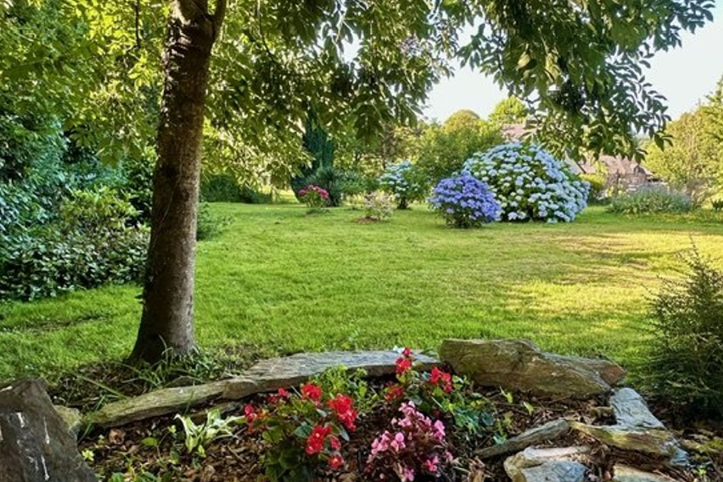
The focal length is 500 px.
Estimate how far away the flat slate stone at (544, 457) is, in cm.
167.3
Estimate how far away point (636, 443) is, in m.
1.694
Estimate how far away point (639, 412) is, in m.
2.047
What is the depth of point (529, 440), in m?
1.830
